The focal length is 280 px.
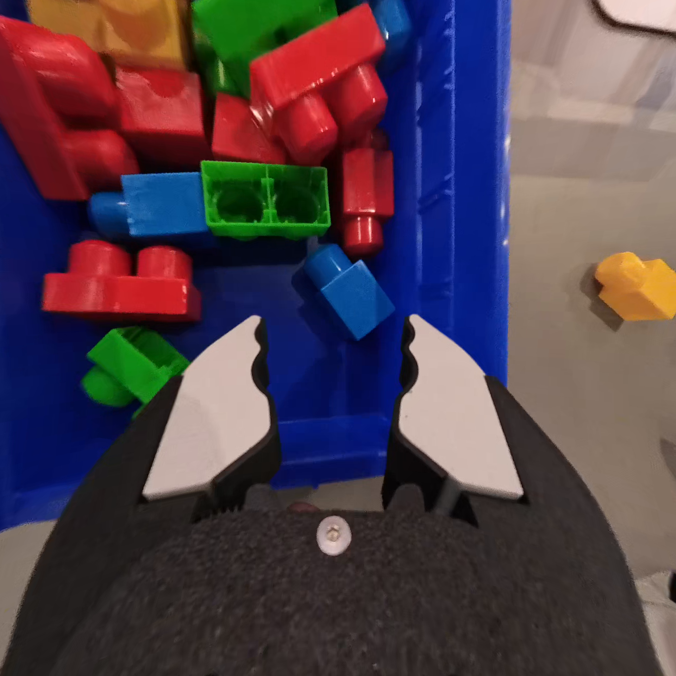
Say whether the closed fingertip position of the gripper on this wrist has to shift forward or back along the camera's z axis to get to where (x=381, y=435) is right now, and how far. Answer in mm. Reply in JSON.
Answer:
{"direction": "forward", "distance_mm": 36}

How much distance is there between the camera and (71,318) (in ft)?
0.50

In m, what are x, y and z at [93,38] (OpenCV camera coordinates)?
(-0.118, -0.144, 0.137)

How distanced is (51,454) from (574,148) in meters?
0.41

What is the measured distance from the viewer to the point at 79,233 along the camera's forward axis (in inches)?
6.41

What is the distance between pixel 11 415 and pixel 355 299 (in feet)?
0.55

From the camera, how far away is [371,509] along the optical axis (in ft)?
0.70

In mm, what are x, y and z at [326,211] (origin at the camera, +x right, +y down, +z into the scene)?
(-6, -70, 155)

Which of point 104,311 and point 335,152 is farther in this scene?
point 335,152

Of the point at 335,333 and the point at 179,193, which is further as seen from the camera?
the point at 335,333

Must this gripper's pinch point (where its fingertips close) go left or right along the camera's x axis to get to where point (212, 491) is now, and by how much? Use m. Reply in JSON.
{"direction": "left", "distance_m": 0.026}

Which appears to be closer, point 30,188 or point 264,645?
point 264,645

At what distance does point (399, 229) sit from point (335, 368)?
0.328 feet

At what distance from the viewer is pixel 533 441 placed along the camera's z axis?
7.0cm

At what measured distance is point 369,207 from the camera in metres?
0.17

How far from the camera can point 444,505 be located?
0.212 ft

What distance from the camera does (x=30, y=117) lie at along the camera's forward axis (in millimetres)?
121

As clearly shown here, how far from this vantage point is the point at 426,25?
0.464 ft

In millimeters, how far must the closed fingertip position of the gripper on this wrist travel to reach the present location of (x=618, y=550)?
116

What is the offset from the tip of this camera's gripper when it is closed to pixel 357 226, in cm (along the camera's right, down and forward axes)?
(1.3, -5.7, 2.8)

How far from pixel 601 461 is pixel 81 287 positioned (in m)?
0.41

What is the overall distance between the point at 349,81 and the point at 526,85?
7.20 inches

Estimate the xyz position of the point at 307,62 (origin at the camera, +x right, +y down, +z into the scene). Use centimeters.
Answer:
(-1.4, -12.2, 12.6)

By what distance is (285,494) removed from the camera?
20.1 cm

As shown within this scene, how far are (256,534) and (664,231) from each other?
394 mm
